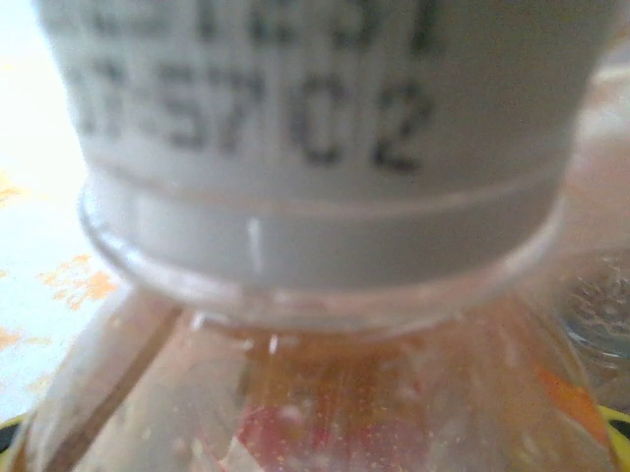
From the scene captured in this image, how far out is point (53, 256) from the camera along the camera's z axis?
25.2 centimetres

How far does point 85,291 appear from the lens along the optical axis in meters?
0.278

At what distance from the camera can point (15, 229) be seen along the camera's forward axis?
9.18 inches

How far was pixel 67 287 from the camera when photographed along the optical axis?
0.892ft

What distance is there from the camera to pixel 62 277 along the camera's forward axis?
0.870 feet

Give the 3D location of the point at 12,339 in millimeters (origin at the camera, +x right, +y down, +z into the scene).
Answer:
(-237, 83, 294)

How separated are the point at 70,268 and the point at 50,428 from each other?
234mm

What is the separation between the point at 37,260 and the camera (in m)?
0.251

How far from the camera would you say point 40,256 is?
250 millimetres

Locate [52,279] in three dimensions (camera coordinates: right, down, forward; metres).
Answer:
(-0.185, 0.033, 0.265)

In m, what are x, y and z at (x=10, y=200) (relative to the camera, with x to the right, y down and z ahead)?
(-0.178, -0.019, 0.220)

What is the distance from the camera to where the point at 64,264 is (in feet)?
0.846

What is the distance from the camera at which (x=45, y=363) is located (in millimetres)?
320
